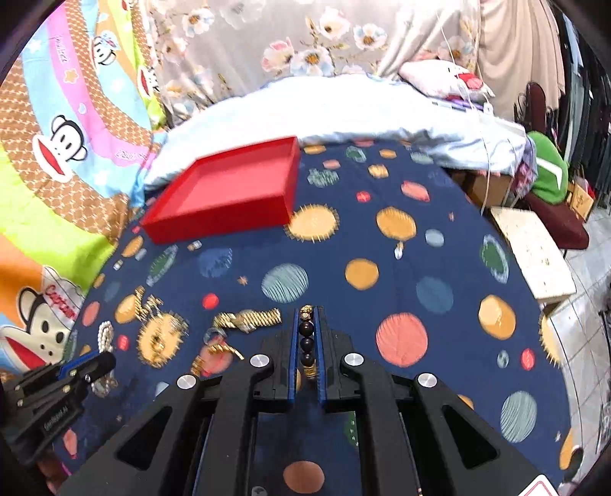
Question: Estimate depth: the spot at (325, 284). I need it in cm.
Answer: Roughly 23.8 cm.

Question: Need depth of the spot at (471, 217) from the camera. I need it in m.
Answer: Roughly 0.270 m.

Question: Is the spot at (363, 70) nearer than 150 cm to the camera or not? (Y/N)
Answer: Y.

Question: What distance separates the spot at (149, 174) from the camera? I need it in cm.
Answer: Roughly 50.9 cm.

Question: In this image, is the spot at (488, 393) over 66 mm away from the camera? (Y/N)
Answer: Y.

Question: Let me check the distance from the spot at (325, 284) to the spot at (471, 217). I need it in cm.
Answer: Roughly 22.9 cm.

